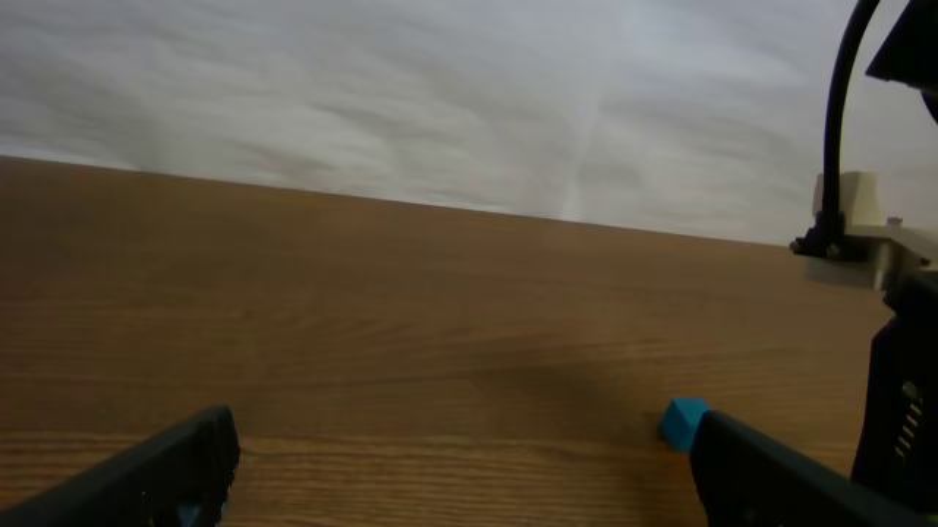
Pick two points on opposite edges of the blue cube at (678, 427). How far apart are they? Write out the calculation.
Real size ≈ 3.7 cm
Endpoints: (671, 444), (692, 398)
Size in pixels = √((692 - 671)² + (444 - 398)²) = 51 px
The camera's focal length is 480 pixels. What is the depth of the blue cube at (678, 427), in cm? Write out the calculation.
Distance = focal length × real size / size in pixels = 480 × 3.7 / 51 = 34.8 cm
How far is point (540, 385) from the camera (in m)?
0.38
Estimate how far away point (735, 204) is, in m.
0.70
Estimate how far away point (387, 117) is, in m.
0.58
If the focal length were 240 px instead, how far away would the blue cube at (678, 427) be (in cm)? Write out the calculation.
Distance = focal length × real size / size in pixels = 240 × 3.7 / 51 = 17.4 cm
